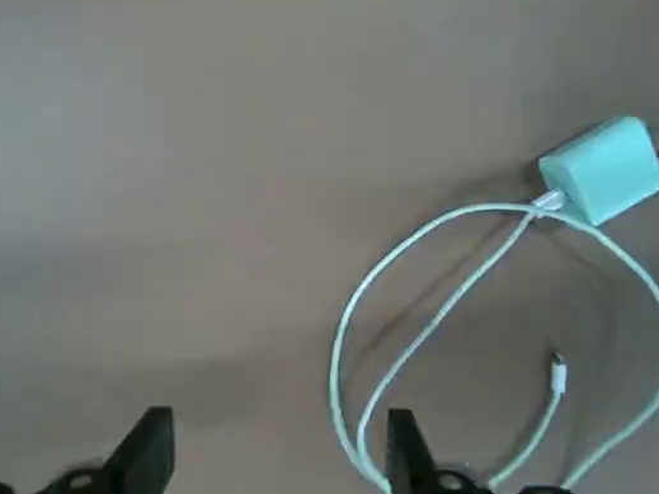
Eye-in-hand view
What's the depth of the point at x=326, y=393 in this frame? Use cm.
28 centimetres
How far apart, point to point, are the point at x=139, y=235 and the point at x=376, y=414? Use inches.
7 inches
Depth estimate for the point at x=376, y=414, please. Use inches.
11 inches
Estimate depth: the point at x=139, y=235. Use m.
0.25 metres
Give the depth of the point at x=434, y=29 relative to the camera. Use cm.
25 centimetres
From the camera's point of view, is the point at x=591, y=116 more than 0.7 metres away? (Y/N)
N
